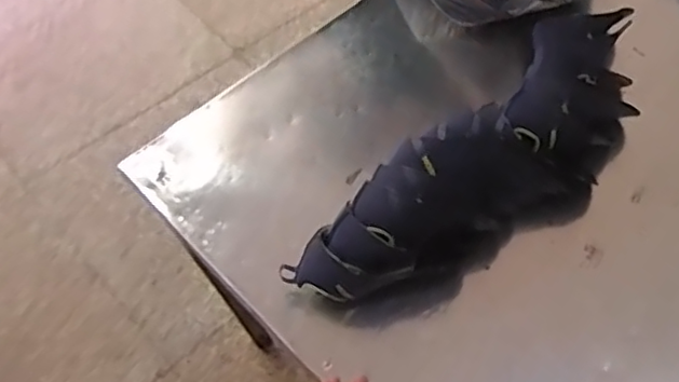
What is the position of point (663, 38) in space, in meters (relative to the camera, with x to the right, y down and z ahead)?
(0.487, -0.232, 0.924)

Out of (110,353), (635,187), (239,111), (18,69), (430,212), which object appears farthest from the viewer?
(18,69)

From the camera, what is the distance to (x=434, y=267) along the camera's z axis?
0.750 m

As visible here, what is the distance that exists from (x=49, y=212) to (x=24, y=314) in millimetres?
243

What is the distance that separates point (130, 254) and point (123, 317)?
0.516ft

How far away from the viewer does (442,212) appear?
71.4cm

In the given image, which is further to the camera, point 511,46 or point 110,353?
point 110,353

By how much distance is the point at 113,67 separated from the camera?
1.896m

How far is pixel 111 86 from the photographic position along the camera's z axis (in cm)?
189.0

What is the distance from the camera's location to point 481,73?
94.8cm

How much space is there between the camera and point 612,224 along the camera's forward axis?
2.551ft

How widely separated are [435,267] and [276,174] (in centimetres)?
24.4

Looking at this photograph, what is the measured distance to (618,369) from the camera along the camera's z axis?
698mm

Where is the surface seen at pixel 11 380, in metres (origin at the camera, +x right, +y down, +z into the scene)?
(-0.661, 0.393, 1.572)

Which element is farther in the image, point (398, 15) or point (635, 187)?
point (398, 15)

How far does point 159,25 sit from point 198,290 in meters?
0.783

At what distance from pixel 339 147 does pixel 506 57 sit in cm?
29.5

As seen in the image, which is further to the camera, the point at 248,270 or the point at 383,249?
the point at 248,270

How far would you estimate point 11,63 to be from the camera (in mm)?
1899

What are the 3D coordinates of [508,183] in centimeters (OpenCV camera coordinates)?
(19.3, -0.8, 73.4)

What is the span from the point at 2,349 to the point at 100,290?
0.219m

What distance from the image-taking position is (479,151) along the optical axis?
0.712 metres

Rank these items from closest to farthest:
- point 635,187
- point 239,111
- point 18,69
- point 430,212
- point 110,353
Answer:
point 430,212 → point 635,187 → point 239,111 → point 110,353 → point 18,69
